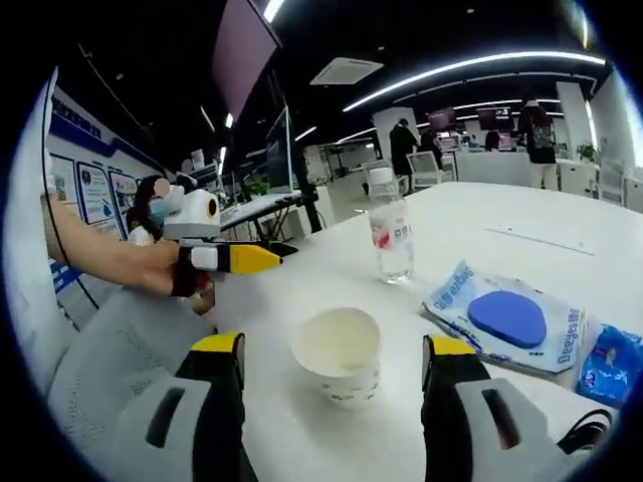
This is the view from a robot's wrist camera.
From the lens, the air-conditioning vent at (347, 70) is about 243.6 cm away.
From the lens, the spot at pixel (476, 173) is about 90.3 cm away.
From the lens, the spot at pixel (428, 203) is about 70.8 cm away.
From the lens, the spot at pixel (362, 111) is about 470.8 cm away.
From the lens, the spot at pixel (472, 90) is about 323.5 cm away.
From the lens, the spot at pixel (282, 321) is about 30.4 cm away.
